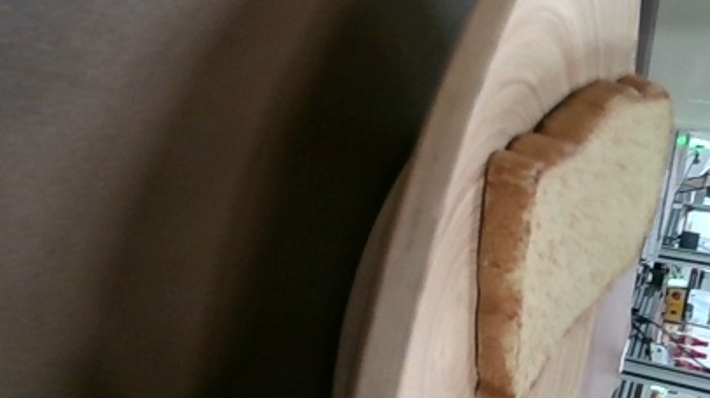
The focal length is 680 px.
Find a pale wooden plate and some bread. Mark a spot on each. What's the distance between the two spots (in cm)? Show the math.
Pale wooden plate: at (554, 20), depth: about 21.6 cm
Bread: at (574, 188), depth: about 21.8 cm
Gap across the image: about 5.4 cm
Depth gap = 21.8 - 21.6 = 0.2 cm
Distance = sqrt(gap across the image^2 + depth gap^2) = sqrt(5.4^2 + 0.2^2) = 5.4 cm
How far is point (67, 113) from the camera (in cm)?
10.0
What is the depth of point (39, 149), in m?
0.10
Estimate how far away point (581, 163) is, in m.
0.21
